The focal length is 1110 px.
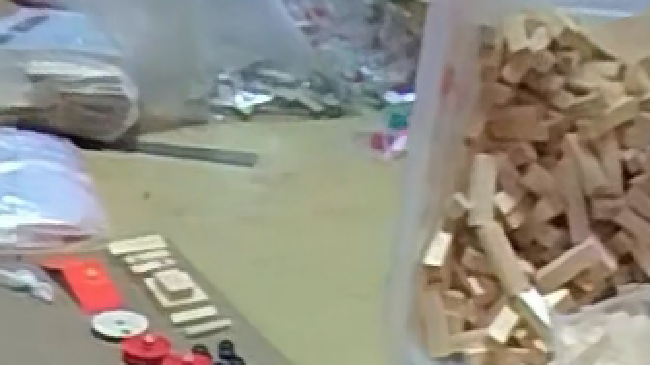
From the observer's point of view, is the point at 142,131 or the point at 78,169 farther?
the point at 142,131

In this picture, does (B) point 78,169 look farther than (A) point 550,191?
Yes

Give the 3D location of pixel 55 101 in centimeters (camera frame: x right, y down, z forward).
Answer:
(-26.0, -7.8, 107.5)

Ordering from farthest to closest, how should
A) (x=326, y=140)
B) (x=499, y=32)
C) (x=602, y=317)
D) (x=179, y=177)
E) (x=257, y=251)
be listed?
(x=326, y=140)
(x=179, y=177)
(x=257, y=251)
(x=499, y=32)
(x=602, y=317)

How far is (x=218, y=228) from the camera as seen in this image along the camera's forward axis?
929 mm

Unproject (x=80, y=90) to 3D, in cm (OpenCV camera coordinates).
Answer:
(-23.6, -8.9, 107.4)

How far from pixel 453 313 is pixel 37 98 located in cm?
56.8

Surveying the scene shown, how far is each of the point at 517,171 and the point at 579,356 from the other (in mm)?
128

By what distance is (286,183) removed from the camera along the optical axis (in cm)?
106.4

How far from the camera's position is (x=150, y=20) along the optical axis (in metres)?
1.258

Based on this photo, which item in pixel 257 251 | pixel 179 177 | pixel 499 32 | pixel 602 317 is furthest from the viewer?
pixel 179 177

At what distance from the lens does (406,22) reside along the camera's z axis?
4.185 ft

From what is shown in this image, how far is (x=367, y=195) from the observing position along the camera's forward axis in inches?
39.14

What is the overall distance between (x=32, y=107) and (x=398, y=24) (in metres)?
0.445

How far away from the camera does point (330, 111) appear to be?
51.15 inches

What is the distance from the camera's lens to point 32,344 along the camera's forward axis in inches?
27.28

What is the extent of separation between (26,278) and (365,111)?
2.028 feet

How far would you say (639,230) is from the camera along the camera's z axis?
650mm

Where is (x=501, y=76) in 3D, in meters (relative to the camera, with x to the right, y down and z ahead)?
(0.114, -0.068, 0.717)

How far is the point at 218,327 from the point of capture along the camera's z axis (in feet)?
2.374

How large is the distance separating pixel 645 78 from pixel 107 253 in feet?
1.289

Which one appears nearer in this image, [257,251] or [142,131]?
[257,251]

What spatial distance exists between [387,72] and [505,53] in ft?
2.206
